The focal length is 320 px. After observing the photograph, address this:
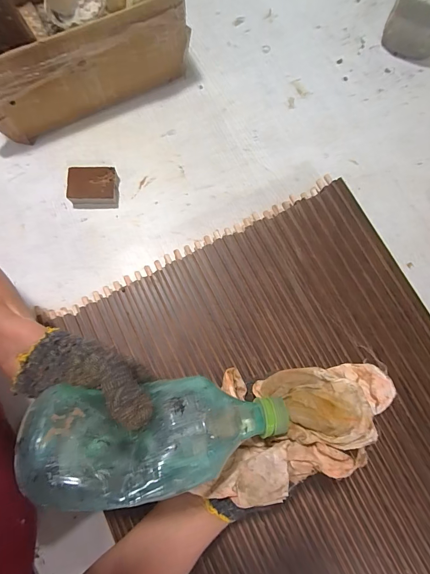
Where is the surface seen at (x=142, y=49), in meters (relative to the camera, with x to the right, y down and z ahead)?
(-0.108, -0.349, 0.489)

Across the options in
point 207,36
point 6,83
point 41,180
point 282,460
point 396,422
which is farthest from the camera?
point 207,36

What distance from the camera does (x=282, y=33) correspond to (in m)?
0.602

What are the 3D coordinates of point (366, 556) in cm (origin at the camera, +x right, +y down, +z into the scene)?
(16.6, 29.7, 34.9)

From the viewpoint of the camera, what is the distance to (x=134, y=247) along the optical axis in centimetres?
48.3

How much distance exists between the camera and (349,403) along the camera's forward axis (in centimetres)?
25.2

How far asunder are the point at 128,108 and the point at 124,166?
4.57 inches

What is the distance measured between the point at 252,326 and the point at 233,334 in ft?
0.086

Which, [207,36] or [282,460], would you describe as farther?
[207,36]

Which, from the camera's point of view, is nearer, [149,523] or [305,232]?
[149,523]

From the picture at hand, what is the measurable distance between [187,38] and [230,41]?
0.113 m

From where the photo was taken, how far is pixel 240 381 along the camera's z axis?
0.313m

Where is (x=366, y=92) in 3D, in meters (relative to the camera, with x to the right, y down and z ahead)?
(0.257, -0.331, 0.579)

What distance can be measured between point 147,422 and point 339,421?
14.8 centimetres

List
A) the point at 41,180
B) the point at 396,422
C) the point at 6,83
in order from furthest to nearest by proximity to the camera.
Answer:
the point at 41,180, the point at 6,83, the point at 396,422

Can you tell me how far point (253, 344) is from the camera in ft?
1.324

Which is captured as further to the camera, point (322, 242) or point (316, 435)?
point (322, 242)

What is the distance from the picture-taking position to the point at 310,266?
433 mm

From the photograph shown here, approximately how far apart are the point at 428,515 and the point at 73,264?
548mm

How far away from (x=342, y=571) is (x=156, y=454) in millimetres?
295

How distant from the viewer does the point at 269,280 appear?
42.4cm

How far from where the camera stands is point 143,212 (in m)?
0.501

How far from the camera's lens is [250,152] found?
1.766 ft
